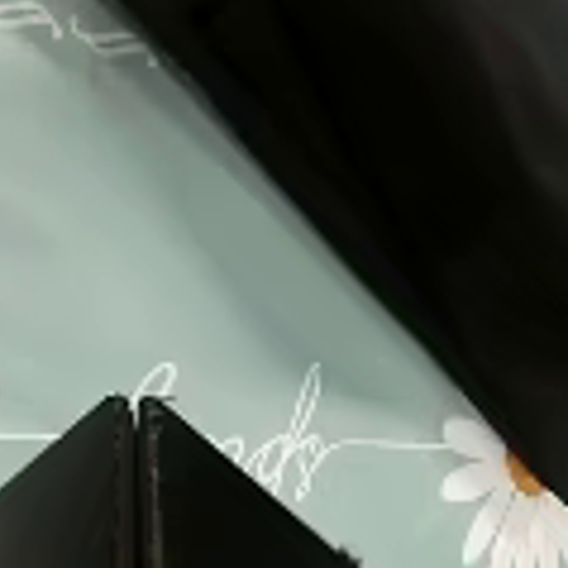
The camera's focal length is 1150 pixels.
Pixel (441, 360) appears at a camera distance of 431 mm.
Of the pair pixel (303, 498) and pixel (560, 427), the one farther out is pixel (560, 427).
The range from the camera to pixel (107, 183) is 327 mm.
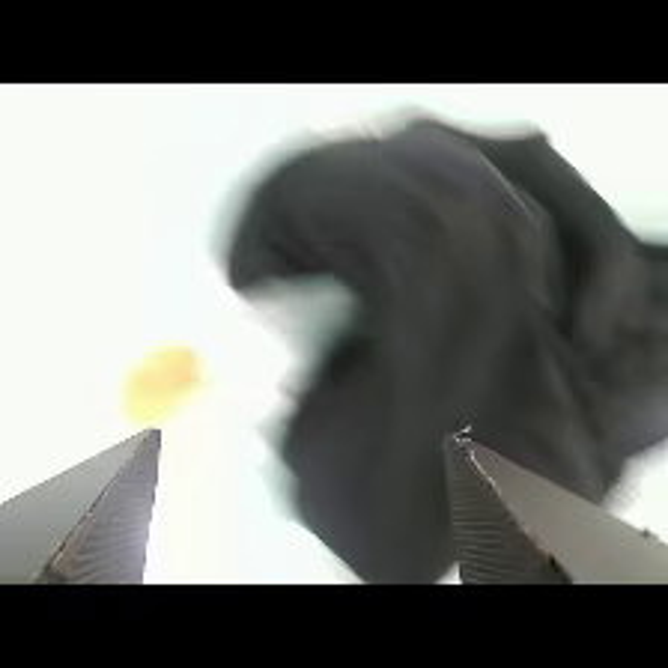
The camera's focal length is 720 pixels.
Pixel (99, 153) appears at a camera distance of 250 mm.
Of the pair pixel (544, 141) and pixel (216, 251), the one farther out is pixel (544, 141).
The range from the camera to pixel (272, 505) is 335 mm.
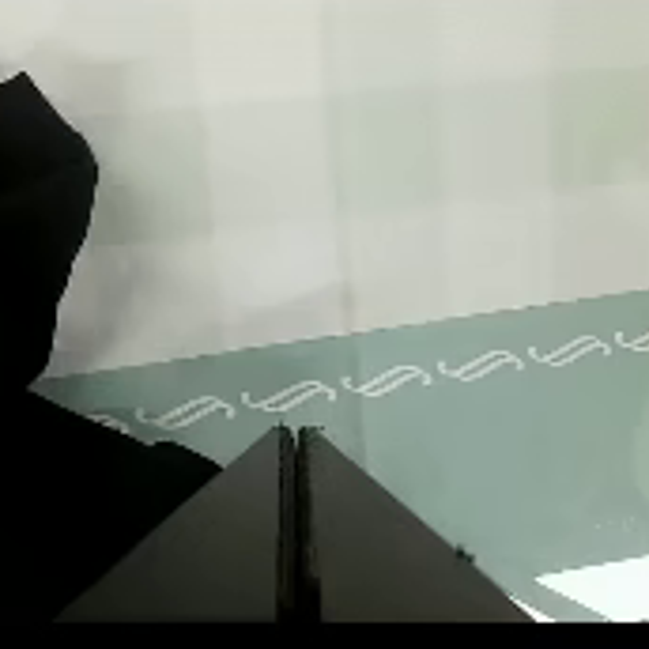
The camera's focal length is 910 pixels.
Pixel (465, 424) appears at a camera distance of 325 mm.
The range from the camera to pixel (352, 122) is 292 mm.
